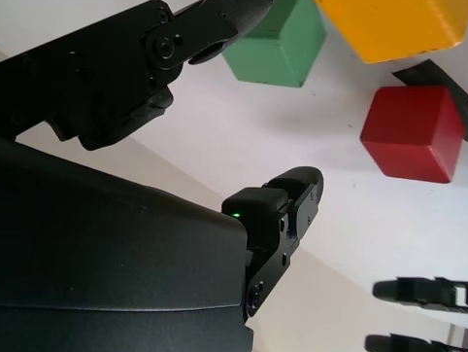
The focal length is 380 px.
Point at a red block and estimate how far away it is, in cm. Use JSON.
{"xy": [413, 132], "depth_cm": 23.5}
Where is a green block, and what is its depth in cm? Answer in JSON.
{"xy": [277, 54], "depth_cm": 21.8}
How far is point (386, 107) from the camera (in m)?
0.26
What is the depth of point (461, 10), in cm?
15.4
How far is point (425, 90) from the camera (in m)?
0.25
